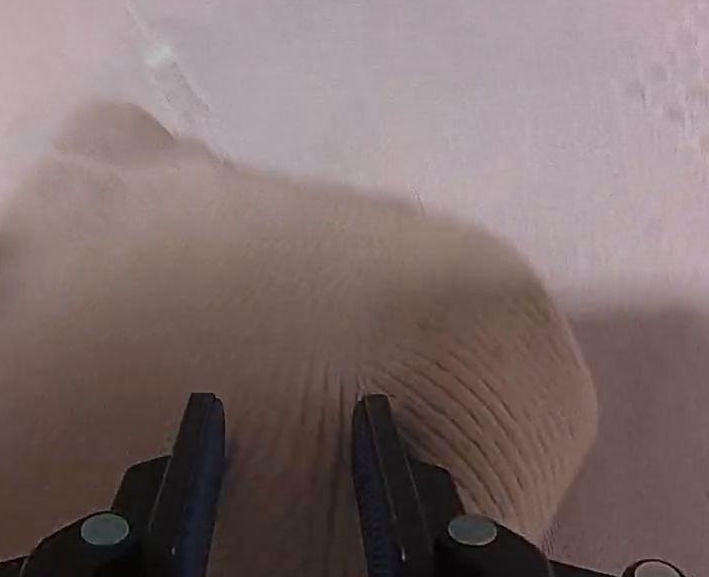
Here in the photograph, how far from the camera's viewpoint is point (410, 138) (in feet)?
0.97

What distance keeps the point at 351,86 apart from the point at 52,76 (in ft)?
0.88

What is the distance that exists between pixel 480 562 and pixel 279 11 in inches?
16.50

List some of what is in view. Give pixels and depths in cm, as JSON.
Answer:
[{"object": "pink sheet", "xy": [677, 57], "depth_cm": 30.5}]

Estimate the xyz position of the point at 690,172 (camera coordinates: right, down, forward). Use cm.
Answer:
(15.5, -5.0, 25.1)

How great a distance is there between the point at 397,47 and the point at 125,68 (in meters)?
0.20

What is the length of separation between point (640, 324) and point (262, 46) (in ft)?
0.97

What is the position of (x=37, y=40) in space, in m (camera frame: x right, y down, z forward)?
(-0.298, -0.236, 0.501)

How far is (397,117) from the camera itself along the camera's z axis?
31.1cm

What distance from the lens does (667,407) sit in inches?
7.50

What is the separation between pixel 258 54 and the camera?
37.9 cm

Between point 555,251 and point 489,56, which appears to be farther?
point 489,56

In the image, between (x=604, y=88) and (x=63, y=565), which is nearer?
(x=63, y=565)

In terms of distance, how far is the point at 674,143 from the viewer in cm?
26.4

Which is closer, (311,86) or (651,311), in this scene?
(651,311)

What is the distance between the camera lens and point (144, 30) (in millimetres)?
446

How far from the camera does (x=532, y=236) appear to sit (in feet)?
0.81

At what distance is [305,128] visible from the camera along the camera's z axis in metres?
0.32
